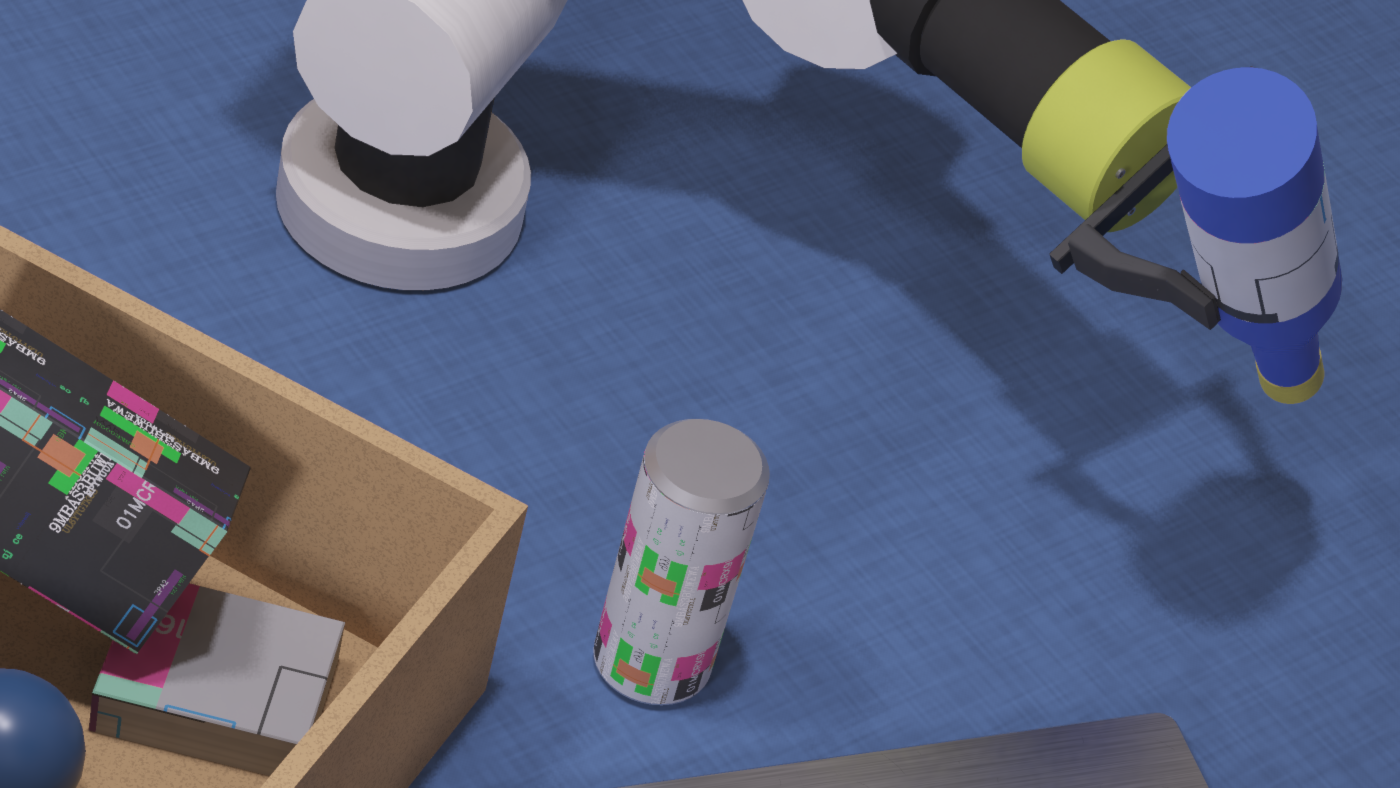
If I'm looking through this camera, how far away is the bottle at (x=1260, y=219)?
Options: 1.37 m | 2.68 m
1.37 m
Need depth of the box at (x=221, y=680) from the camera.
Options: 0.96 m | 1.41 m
1.41 m
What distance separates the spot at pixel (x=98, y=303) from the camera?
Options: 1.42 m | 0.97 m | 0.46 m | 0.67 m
1.42 m
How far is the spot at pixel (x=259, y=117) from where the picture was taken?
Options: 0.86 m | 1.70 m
1.70 m
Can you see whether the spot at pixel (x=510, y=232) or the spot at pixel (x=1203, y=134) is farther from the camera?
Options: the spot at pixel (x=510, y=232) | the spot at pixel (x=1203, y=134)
the spot at pixel (x=510, y=232)
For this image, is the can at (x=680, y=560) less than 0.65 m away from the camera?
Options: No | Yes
No
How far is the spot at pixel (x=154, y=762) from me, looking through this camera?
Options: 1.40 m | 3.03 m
1.40 m
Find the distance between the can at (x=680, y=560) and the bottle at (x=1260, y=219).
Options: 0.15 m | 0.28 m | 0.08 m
0.28 m
